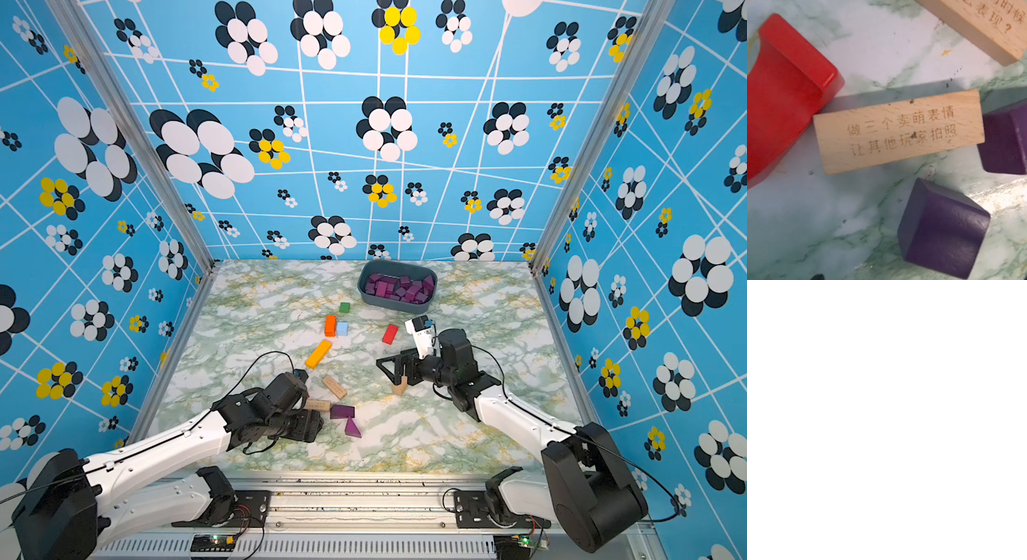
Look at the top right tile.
Between the purple cube seen at <939, 227> and the tan engraved wooden block seen at <899, 129>, how far is it? Tell me briefly.
Answer: approx 5 cm
How long is the tan engraved wooden block seen at <899, 129>, as best you can tell? Tell me briefly.
Answer: Around 8 cm, longest side.
